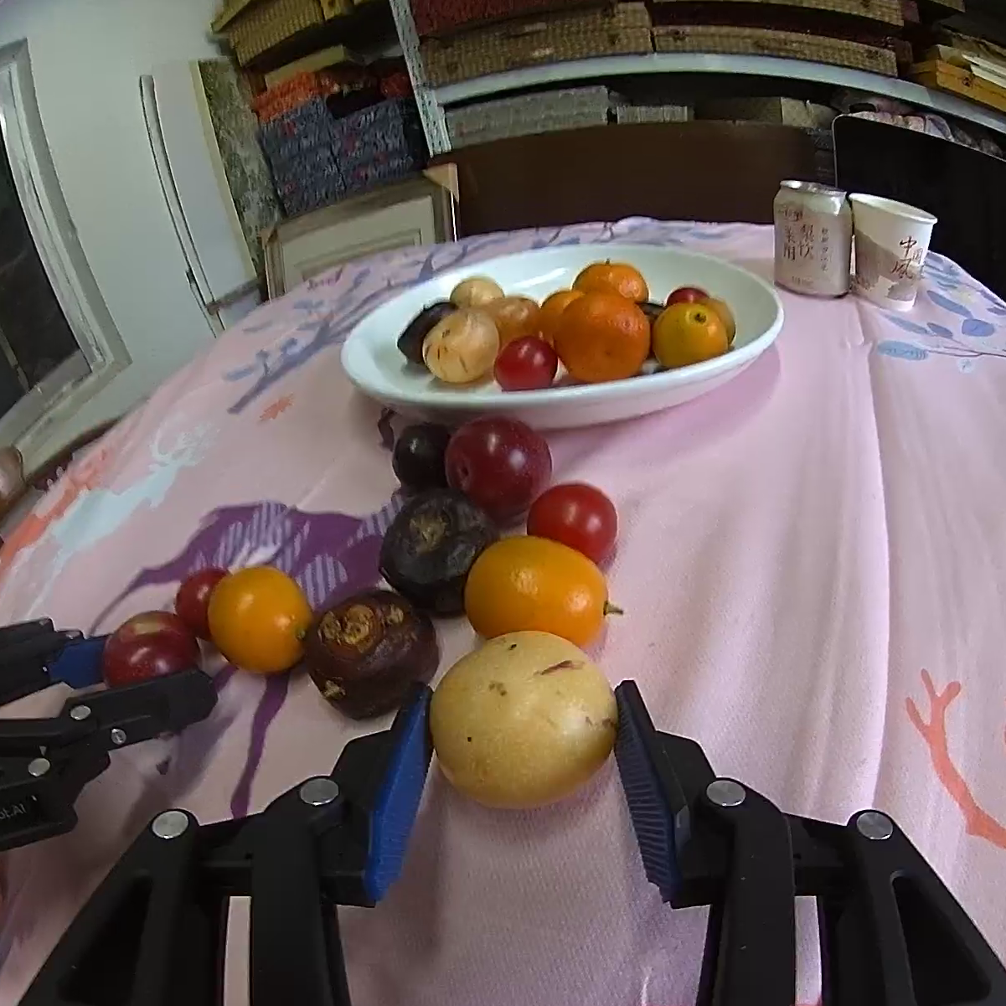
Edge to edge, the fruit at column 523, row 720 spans 4 cm.
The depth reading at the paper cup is 24 cm.
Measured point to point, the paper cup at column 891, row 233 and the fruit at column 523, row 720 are 40 cm apart.
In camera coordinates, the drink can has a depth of 27 cm.
